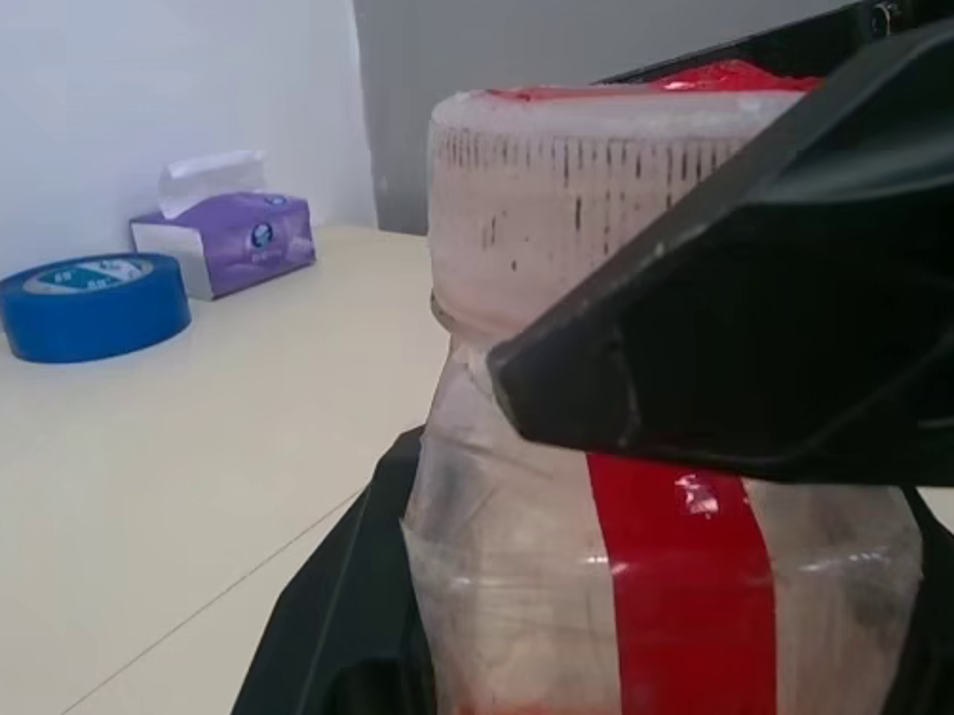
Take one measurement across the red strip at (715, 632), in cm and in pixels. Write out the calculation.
Actual size ≈ 1.2 cm
Endpoints: (618, 644), (773, 626)
Size in pixels = √((773 - 618)² + (644 - 626)²) = 156 px
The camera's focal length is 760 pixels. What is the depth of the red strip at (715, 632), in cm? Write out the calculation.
Distance = focal length · actual size / size in pixels = 760 · 1.2 / 156 = 5.8 cm
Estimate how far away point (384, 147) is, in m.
0.868
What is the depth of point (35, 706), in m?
0.246
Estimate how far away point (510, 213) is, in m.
0.062
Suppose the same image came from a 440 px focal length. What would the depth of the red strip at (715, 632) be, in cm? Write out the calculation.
Distance = focal length · actual size / size in pixels = 440 · 1.2 / 156 = 3.4 cm
